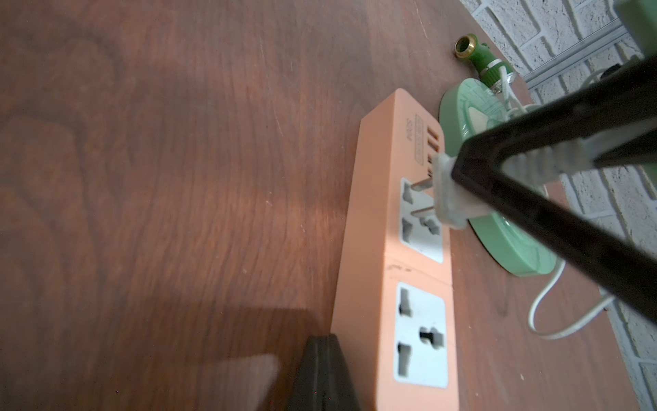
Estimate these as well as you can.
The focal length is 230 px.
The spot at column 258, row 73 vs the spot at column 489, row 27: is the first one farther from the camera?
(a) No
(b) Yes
(a)
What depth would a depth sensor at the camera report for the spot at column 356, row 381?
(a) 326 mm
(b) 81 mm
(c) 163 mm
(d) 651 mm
(b)
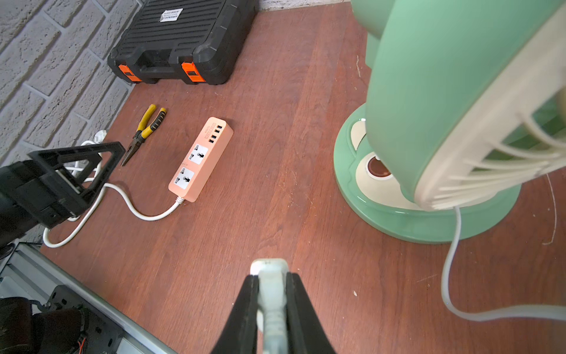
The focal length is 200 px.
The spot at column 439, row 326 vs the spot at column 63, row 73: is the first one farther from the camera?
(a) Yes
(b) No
(b)
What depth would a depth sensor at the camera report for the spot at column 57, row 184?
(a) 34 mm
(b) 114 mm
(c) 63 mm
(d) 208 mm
(d)
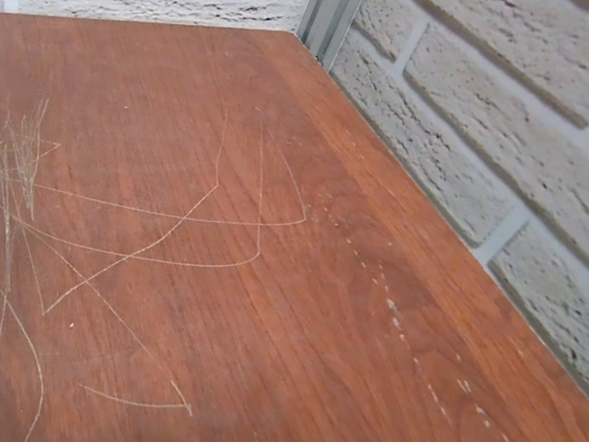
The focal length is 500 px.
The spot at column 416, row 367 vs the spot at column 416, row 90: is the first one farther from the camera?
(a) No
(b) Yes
(a)
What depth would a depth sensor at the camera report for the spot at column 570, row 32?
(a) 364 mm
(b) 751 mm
(a)
